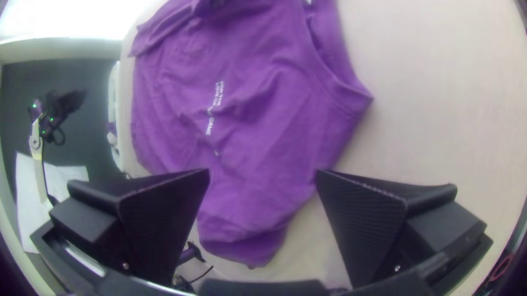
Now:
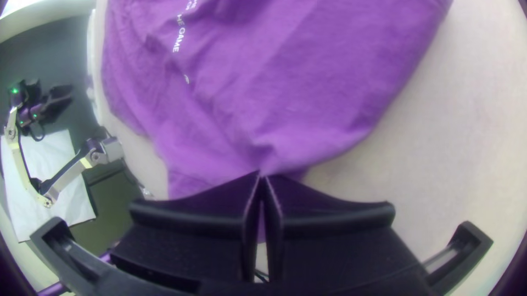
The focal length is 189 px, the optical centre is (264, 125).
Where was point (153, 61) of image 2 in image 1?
[186, 132]
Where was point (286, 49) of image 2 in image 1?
[274, 144]
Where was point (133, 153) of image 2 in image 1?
hidden
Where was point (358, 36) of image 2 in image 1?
[311, 136]
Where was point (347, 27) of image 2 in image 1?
[306, 131]
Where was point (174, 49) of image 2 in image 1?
[207, 133]
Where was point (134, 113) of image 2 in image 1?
[167, 168]
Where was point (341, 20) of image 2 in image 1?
[302, 127]
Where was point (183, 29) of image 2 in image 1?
[212, 119]
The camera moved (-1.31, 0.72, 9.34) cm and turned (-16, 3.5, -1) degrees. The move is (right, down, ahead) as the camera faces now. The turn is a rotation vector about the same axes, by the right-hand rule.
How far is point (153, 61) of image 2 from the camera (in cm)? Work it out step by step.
In image 1: (186, 132)
Lens distortion: too large to triangulate
Estimated depth ≈ 19.5 cm
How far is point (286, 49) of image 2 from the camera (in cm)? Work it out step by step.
In image 1: (274, 144)
Lens distortion: too large to triangulate
Estimated depth ≈ 9.7 cm
